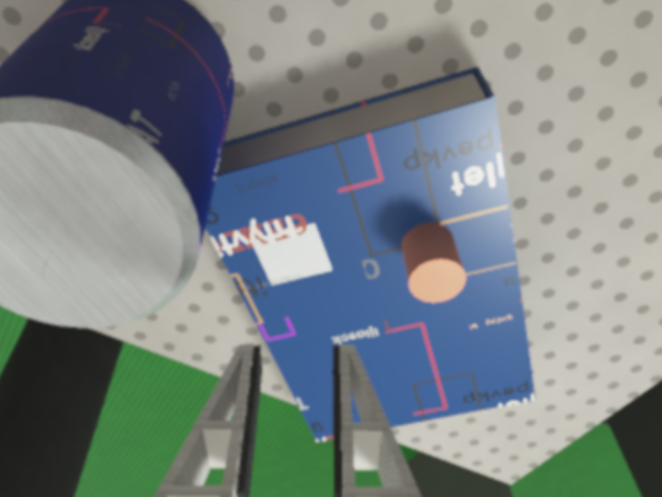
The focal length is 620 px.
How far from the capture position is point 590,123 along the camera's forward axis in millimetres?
268

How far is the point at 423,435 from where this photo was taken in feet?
1.308

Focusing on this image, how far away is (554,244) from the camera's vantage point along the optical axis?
0.307 metres

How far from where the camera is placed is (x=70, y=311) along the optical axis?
17.6cm

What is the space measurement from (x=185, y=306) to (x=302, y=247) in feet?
0.303

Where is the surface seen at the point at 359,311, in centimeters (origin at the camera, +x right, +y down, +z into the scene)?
(1.3, 3.0, 29.0)

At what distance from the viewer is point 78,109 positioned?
5.63 inches

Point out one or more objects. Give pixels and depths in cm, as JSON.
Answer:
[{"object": "cap", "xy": [432, 263], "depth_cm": 24.2}, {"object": "can", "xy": [84, 160], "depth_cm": 14.7}, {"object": "book", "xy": [341, 251], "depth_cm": 26.8}]

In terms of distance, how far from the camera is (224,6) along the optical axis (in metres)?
0.233

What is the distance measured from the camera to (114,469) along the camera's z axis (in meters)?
1.993

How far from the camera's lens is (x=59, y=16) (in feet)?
0.637

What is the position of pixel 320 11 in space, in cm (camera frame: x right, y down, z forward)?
(-0.4, -8.9, 23.6)
